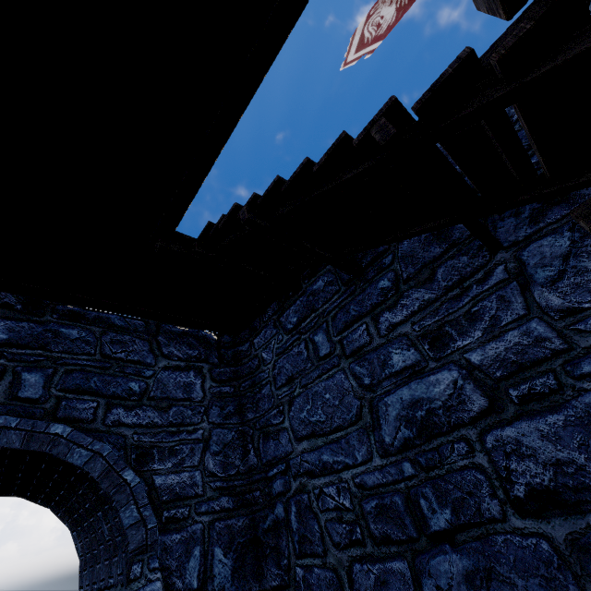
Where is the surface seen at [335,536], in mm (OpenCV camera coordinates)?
(423, 2536, 3115)

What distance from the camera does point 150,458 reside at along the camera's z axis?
12.3 feet

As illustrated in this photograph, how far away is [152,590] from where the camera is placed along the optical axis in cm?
292

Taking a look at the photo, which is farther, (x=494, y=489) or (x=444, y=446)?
(x=444, y=446)

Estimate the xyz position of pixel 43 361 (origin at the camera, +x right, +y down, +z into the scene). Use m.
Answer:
(-3.08, 0.81, 3.62)

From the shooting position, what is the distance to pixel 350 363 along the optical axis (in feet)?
11.6

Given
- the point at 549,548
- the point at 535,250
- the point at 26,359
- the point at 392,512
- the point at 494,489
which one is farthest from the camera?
the point at 26,359

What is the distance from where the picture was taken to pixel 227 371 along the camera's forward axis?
5.17 metres

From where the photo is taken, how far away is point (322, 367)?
3861mm

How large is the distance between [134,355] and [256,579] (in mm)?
3280

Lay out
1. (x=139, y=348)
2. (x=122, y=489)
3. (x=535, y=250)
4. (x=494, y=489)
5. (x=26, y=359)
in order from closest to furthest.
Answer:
(x=494, y=489) → (x=535, y=250) → (x=122, y=489) → (x=26, y=359) → (x=139, y=348)

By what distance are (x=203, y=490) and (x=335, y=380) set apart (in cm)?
230

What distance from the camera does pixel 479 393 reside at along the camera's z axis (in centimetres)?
246

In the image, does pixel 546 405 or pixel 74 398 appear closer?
pixel 546 405

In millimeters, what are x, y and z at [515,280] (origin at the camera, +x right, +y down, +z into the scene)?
(1837, -127, 2465)

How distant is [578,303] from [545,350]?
403mm

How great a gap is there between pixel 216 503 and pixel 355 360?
2.67 metres

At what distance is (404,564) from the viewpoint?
101 inches

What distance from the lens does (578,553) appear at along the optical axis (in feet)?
6.04

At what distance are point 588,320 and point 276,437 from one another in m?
3.64

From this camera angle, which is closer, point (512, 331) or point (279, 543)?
point (512, 331)

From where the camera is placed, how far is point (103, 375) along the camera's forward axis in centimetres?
395

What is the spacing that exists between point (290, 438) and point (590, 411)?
309cm
